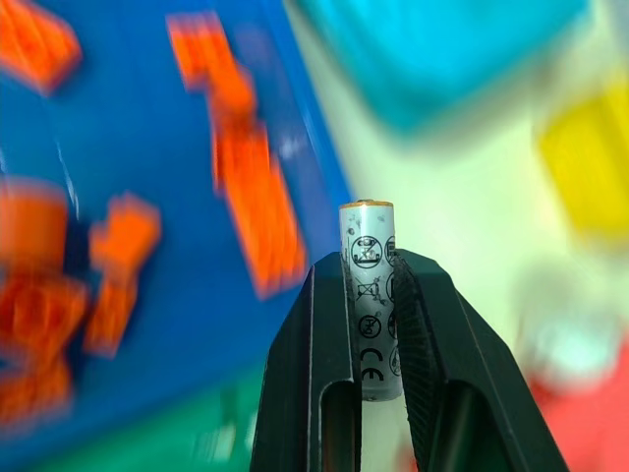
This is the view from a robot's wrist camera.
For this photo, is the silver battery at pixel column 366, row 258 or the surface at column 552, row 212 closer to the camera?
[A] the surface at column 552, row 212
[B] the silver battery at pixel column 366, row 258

[B]

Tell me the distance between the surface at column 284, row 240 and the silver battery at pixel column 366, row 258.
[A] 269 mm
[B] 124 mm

[B]

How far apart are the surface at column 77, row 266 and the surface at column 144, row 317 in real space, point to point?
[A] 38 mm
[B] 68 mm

[A]

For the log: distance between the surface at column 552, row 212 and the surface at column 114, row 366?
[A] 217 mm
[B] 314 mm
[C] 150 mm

[B]

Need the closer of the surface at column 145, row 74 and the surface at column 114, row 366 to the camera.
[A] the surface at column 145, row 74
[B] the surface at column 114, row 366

[B]

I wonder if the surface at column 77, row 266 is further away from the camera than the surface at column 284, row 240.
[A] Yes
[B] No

[B]

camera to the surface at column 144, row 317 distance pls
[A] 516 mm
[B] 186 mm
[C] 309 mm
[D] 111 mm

[B]

